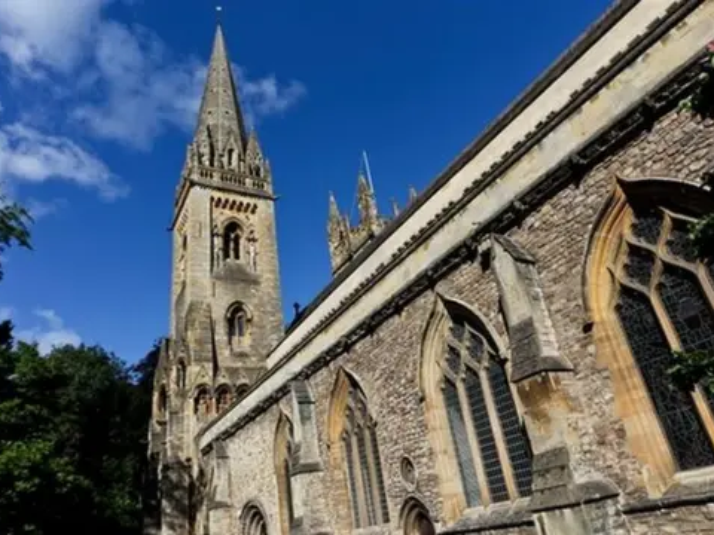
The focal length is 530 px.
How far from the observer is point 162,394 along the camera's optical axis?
2836 centimetres

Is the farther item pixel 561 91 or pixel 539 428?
pixel 561 91

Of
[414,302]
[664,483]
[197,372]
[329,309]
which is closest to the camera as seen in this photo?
[664,483]

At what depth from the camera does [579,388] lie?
6.50 m

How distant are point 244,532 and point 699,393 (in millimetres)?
14488

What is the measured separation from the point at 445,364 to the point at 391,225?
21.4ft

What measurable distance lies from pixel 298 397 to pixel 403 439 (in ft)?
12.5

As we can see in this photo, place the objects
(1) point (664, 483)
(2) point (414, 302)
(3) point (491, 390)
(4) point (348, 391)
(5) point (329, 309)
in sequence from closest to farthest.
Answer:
(1) point (664, 483)
(3) point (491, 390)
(2) point (414, 302)
(4) point (348, 391)
(5) point (329, 309)

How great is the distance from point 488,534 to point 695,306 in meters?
4.53

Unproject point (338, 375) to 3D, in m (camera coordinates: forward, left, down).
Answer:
(12.04, 0.41, 2.46)

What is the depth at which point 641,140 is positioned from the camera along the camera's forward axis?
19.9 ft

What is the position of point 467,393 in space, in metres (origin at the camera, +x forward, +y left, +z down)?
(8.75, -1.86, 2.11)

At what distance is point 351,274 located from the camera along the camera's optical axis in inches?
598

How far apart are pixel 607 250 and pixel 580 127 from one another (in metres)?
1.87

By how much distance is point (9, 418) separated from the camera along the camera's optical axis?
41.2ft

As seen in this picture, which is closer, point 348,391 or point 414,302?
point 414,302

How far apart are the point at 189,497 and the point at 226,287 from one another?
10.4 m

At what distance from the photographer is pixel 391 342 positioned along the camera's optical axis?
10.3m

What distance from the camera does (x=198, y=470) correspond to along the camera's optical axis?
22.6m

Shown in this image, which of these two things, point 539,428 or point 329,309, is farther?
point 329,309

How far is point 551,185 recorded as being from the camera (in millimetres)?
7066

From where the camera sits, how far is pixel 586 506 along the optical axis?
5902mm

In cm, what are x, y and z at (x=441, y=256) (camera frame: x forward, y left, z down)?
(912, -147, -20)
